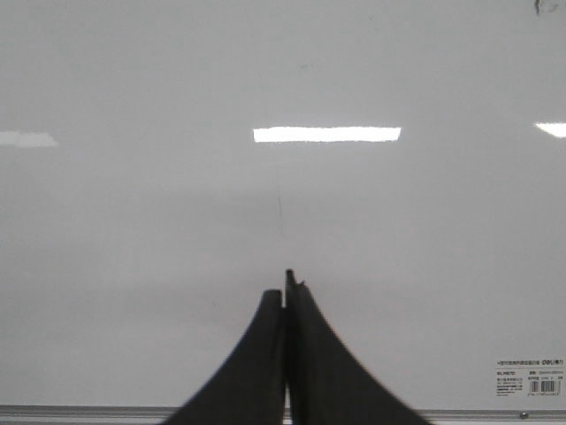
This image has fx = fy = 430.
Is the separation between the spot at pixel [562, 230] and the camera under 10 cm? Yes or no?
no
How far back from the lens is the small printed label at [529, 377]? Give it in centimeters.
33.0 cm
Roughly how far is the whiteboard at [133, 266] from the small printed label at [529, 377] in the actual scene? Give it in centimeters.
30.7 cm
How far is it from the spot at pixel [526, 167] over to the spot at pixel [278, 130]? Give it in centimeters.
17.6 cm
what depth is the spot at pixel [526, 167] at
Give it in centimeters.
30.7 cm
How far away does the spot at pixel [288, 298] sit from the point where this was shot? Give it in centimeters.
10.7 cm
